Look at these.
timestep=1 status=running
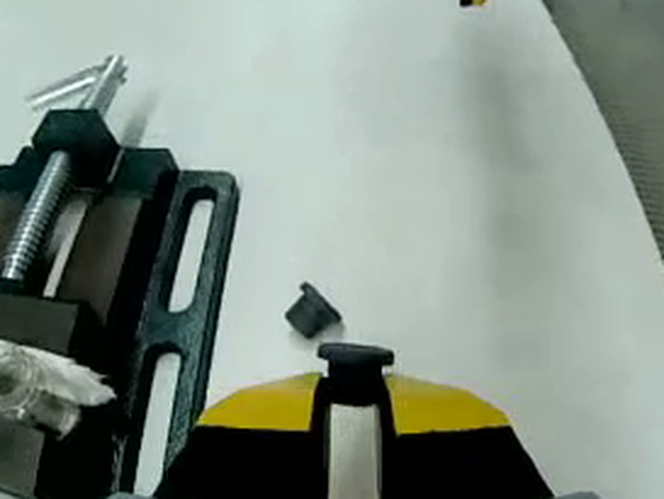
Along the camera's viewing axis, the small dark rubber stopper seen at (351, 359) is 0.124 metres out.
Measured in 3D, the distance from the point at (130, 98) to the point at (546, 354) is 0.246 metres.
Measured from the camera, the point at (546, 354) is 0.178 metres away.
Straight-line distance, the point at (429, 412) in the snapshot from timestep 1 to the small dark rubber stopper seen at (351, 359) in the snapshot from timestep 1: 0.032 metres.
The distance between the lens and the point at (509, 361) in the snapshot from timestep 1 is 0.178 metres.
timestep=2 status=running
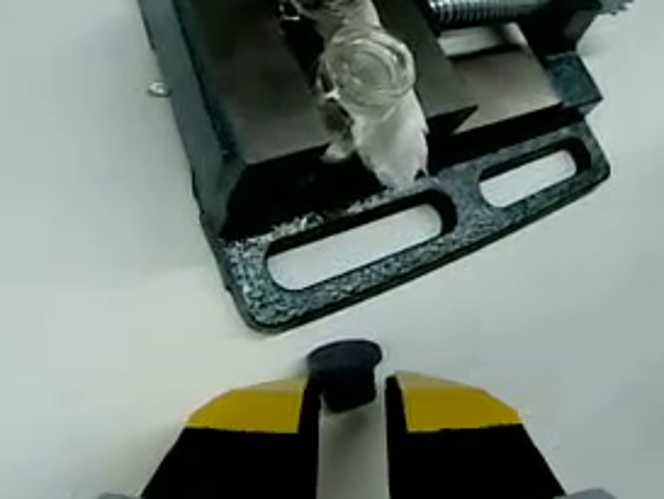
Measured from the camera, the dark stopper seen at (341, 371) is 0.127 metres away.
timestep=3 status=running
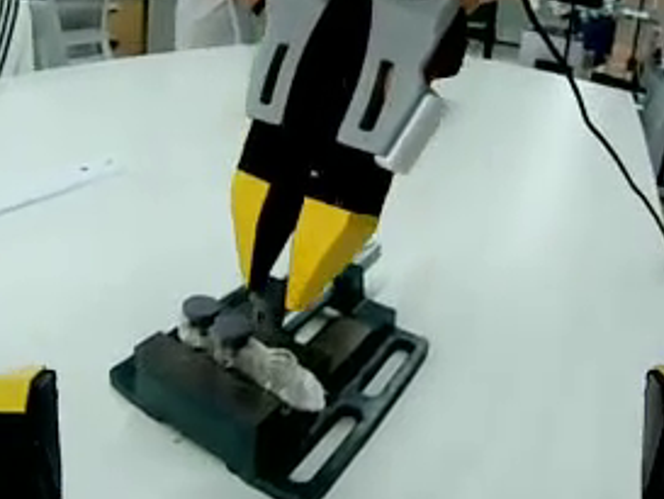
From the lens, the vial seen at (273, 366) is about 0.241 metres away.
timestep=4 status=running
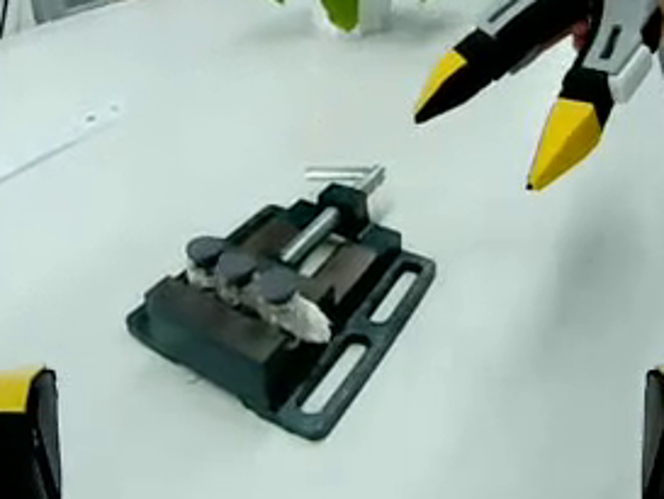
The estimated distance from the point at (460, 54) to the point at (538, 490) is 0.243 metres.
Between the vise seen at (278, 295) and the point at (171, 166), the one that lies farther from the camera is the point at (171, 166).
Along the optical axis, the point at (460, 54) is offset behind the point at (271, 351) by 0.052 metres.
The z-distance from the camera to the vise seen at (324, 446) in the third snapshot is 0.259 metres.
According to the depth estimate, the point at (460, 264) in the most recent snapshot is 0.348 metres from the camera.
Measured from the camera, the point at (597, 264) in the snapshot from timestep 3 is 0.459 metres away.
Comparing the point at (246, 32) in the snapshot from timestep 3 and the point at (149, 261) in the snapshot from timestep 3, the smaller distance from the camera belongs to the point at (149, 261) in the snapshot from timestep 3.
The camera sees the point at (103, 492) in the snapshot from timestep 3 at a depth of 0.211 metres.
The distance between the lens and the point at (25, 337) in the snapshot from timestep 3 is 0.292 metres.
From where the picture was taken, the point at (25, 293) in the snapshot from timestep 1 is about 0.150 metres away.
